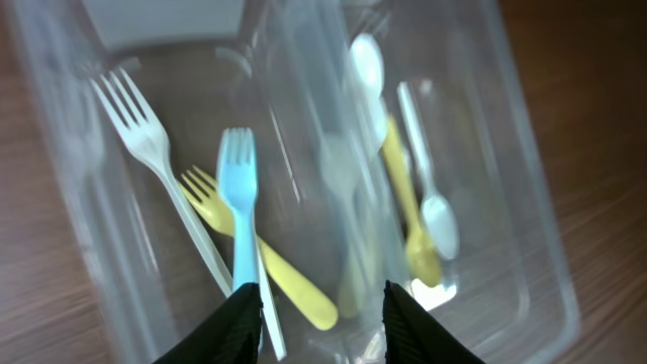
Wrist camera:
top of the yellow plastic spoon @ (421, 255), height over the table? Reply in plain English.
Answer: Measured up from the table, the highest point of the yellow plastic spoon @ (421, 255) is at 21mm.
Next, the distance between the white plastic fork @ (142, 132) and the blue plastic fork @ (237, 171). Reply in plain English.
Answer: The distance separating the white plastic fork @ (142, 132) and the blue plastic fork @ (237, 171) is roughly 70mm.
